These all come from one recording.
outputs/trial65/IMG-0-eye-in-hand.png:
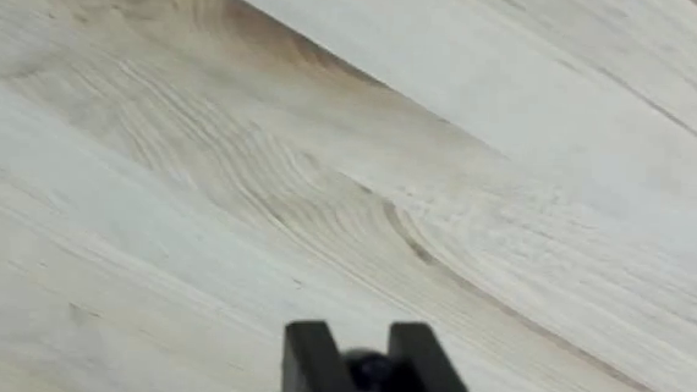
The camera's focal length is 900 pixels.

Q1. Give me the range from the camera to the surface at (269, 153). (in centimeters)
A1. 39.5 cm.

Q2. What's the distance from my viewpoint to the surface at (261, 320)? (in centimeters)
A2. 42.7 cm.

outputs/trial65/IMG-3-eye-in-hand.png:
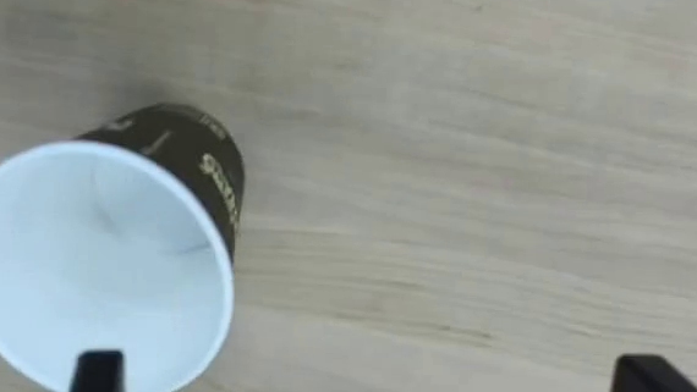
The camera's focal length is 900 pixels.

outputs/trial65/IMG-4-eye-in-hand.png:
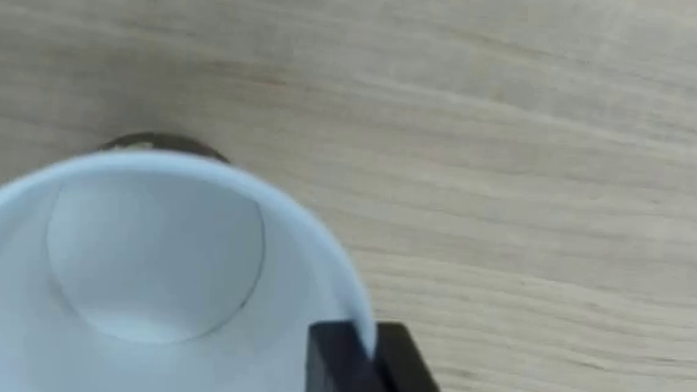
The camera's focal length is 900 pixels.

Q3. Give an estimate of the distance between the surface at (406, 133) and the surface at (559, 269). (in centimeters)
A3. 6.2 cm.

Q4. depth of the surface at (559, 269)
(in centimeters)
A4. 27.6 cm.

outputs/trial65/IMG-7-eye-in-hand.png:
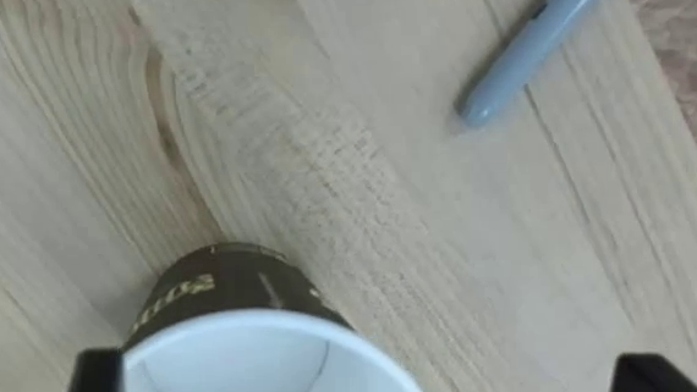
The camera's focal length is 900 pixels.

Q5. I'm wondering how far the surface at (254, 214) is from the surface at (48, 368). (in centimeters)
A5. 8.8 cm.

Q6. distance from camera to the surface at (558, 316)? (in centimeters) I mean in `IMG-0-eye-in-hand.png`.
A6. 42.6 cm.

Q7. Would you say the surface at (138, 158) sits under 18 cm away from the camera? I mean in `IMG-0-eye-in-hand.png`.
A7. No.

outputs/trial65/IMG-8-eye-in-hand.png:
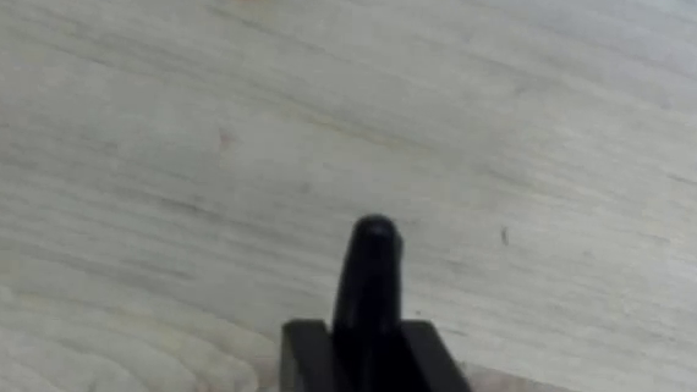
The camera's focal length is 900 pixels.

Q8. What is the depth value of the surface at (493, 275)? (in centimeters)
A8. 21.0 cm.

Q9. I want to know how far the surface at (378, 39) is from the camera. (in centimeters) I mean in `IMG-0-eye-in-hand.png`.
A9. 37.8 cm.

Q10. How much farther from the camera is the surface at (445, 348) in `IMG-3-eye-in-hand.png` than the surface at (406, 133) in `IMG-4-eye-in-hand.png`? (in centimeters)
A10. 12.7 cm.

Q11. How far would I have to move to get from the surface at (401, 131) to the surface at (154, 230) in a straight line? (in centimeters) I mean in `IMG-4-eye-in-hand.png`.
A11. 7.4 cm.

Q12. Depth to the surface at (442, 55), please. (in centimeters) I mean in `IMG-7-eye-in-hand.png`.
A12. 28.9 cm.

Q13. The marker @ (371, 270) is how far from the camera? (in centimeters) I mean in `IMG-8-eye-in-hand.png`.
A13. 16.2 cm.

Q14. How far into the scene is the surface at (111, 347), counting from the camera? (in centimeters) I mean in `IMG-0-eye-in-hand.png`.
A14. 43.4 cm.

